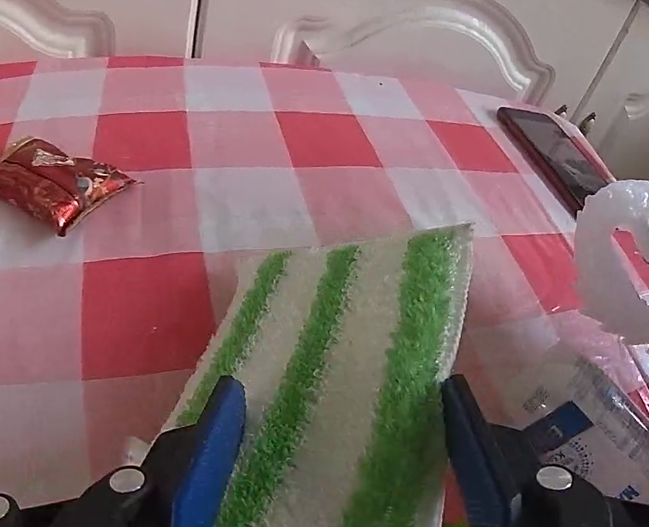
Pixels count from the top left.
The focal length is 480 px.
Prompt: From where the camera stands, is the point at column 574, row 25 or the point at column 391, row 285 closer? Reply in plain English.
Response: Going with the point at column 391, row 285.

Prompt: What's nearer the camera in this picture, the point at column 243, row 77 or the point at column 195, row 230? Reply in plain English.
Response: I'd say the point at column 195, row 230.

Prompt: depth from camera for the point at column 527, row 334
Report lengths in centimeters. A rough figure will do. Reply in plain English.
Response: Around 22cm.

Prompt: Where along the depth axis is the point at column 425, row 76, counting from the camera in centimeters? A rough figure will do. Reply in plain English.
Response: About 39cm.

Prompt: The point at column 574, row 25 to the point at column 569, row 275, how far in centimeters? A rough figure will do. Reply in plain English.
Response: Approximately 28cm.

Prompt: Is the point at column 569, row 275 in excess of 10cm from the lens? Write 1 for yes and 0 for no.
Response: 1

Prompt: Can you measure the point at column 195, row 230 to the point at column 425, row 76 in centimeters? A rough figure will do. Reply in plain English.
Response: It's about 27cm.

